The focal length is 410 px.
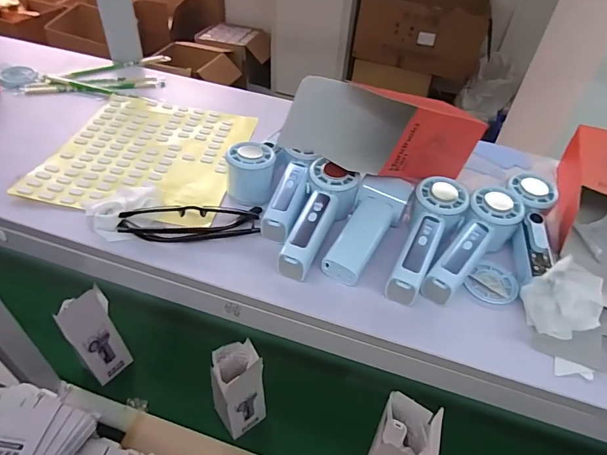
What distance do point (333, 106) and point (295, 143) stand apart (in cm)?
5.4

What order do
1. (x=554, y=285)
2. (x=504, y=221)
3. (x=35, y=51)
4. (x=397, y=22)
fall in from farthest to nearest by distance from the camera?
(x=397, y=22), (x=35, y=51), (x=504, y=221), (x=554, y=285)

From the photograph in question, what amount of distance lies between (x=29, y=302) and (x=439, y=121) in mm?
673

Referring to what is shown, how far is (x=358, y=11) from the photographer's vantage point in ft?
8.36

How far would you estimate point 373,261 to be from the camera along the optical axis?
1.441ft

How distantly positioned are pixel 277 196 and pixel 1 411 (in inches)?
19.34

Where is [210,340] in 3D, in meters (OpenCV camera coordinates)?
(-0.172, 0.208, 0.767)

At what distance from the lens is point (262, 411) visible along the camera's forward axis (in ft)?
2.51

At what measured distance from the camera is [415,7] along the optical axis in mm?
2466

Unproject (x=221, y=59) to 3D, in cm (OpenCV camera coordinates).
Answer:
(-52.4, -108.0, 265.6)

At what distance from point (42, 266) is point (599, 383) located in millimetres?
728

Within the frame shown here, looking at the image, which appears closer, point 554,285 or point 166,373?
point 554,285

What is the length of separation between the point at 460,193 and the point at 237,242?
0.830ft

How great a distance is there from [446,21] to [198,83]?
226.8 cm

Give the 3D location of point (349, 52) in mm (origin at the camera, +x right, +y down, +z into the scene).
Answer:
(305, -1153, 2705)

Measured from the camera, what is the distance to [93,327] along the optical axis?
0.70m

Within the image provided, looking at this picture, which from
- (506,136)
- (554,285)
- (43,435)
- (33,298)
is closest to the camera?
(554,285)

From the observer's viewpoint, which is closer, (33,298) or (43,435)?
(43,435)

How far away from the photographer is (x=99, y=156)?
0.55m

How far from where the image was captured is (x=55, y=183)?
50.4 cm

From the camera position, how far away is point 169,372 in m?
0.79

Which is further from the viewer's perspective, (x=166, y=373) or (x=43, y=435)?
(x=166, y=373)

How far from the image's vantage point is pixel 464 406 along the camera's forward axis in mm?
892
